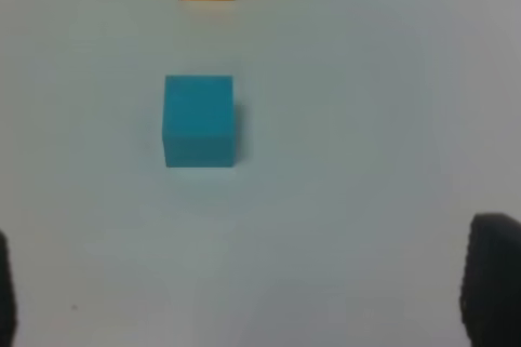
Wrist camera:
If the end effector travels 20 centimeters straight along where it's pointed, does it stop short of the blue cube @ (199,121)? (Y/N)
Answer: Y
